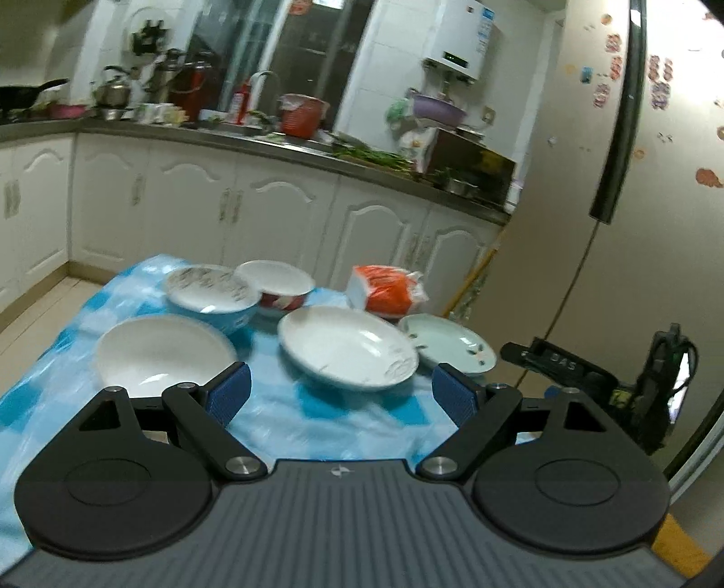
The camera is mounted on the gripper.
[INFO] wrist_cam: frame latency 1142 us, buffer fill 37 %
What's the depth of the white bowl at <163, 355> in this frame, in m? about 0.27 m
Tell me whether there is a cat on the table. No, there is no cat on the table.
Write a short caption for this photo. A gripper faces a table of bowls and plates in a home kitchen.
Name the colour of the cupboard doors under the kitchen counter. White
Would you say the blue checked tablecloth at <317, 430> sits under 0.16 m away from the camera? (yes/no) no
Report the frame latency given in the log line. The frame latency is 1142 us.
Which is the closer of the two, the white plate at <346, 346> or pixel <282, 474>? pixel <282, 474>
